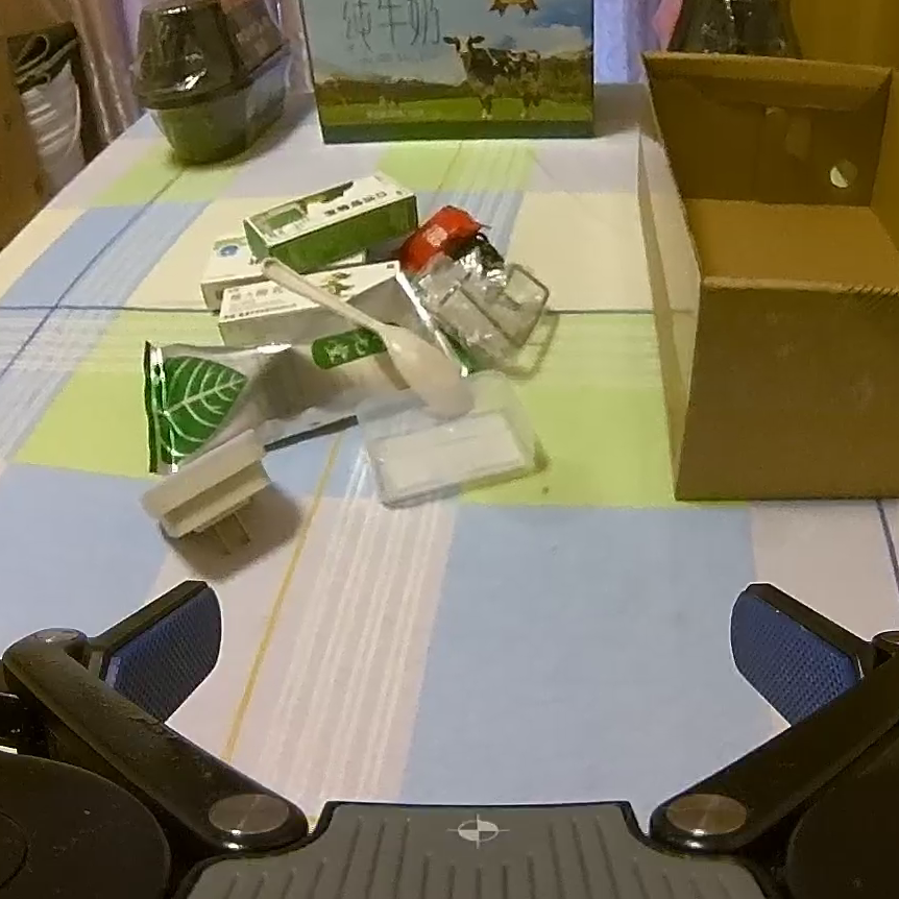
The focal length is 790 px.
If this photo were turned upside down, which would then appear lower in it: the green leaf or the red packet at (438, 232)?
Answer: The red packet.
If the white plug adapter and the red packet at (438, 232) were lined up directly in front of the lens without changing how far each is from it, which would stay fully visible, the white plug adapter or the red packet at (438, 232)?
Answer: The white plug adapter.
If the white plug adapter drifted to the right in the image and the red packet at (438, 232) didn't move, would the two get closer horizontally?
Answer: Yes.
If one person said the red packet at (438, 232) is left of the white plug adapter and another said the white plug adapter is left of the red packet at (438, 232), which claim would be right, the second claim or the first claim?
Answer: The second claim.
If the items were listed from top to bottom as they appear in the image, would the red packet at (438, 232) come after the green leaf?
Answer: No.
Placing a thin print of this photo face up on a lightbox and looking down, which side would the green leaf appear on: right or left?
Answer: Left.
